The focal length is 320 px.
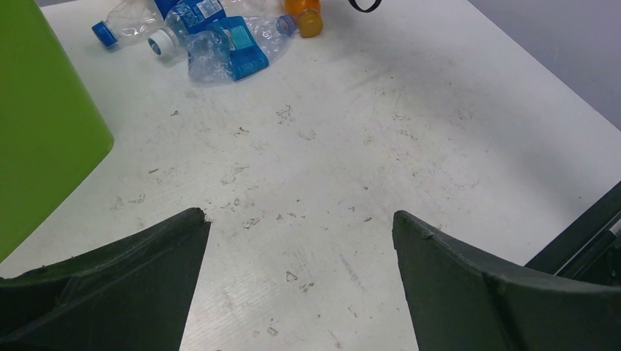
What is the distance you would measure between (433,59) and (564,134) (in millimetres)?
254

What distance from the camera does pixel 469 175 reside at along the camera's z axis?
18.20 inches

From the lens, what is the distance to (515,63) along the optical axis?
23.62 inches

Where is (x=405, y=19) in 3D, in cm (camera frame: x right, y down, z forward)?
(18.8, -31.3, 61.3)

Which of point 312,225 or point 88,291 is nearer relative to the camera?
point 88,291

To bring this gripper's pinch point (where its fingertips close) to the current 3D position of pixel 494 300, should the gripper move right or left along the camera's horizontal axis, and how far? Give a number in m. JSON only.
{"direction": "right", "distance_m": 0.044}

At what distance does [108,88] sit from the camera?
0.440 metres

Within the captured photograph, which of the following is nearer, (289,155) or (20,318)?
(20,318)

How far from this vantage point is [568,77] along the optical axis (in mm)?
627

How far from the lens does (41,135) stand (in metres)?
0.296

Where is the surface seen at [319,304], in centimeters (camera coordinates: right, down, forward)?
(1.2, 13.9, 35.1)

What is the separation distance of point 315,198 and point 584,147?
1.554ft

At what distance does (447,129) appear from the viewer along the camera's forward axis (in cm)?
49.7

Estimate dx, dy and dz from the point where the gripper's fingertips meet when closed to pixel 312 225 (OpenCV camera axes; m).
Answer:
(0.010, 0.040, 0.243)

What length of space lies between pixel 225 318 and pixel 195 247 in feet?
0.767

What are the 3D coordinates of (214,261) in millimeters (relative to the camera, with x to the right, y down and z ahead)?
(-106, 92, 356)

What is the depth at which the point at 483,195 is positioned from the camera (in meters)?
0.450

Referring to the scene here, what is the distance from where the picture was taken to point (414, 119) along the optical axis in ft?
1.630

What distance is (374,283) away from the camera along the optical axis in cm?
37.0

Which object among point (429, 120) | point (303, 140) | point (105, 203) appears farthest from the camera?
point (429, 120)

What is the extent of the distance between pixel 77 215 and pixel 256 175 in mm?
208

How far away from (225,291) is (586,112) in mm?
681

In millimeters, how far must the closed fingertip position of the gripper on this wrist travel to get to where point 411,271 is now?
56

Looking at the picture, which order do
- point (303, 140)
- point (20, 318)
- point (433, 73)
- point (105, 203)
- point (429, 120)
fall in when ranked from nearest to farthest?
point (20, 318)
point (105, 203)
point (303, 140)
point (429, 120)
point (433, 73)

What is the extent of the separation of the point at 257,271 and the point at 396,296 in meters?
0.164

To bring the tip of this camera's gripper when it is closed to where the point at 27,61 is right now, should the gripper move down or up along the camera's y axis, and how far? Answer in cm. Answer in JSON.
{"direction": "up", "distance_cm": 11.3}
